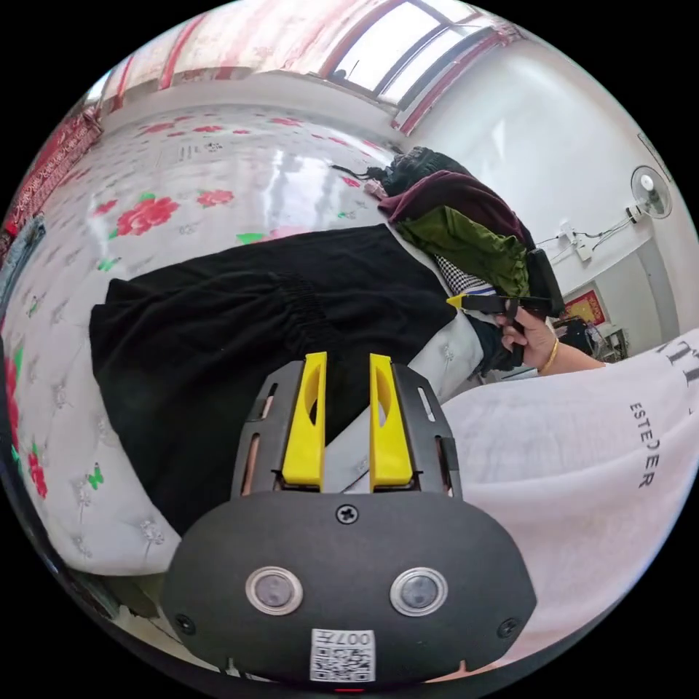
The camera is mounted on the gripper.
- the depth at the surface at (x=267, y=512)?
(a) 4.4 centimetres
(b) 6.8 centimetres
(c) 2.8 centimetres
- a
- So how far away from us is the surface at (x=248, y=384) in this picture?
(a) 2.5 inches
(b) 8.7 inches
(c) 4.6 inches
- b
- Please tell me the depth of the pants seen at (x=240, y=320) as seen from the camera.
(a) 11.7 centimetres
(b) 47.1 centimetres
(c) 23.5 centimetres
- c
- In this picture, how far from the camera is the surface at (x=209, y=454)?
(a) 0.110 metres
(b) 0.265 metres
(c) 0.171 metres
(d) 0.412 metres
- c
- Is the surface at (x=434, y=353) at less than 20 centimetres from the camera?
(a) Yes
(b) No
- b
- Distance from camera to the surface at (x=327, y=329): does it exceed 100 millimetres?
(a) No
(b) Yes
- b
